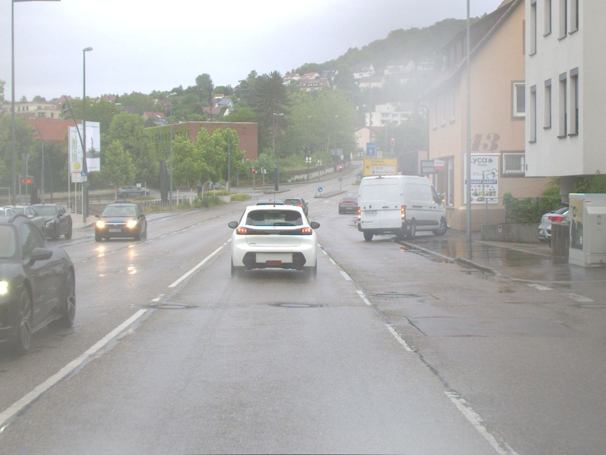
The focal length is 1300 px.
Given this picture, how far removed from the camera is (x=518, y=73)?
57.3m

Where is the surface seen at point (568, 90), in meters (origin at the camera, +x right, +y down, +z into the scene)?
(7.75, -3.98, 38.02)

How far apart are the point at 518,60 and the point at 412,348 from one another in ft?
148

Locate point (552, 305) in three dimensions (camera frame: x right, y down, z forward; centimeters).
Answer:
(360, 111, 1879)

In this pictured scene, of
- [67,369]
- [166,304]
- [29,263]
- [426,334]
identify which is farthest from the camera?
[166,304]

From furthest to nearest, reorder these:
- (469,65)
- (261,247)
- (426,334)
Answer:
1. (469,65)
2. (261,247)
3. (426,334)

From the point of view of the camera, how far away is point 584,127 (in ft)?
118

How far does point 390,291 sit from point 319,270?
2760 mm

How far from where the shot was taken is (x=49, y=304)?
43.8 feet

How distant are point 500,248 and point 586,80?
2200 centimetres

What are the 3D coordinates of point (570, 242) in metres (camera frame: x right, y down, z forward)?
(6.81, 0.39, 33.07)

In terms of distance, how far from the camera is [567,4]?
37.8m

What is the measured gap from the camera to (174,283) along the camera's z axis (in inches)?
921

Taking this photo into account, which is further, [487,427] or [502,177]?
[502,177]

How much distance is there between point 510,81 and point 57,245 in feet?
152

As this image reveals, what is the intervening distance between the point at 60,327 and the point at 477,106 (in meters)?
43.7

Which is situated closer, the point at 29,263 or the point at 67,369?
the point at 67,369

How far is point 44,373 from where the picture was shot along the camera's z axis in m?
11.6

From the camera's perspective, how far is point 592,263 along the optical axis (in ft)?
92.4

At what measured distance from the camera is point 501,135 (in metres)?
57.4

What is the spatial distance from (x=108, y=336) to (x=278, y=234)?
9977 millimetres

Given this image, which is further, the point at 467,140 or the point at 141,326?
the point at 467,140

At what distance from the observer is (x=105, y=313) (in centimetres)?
1759
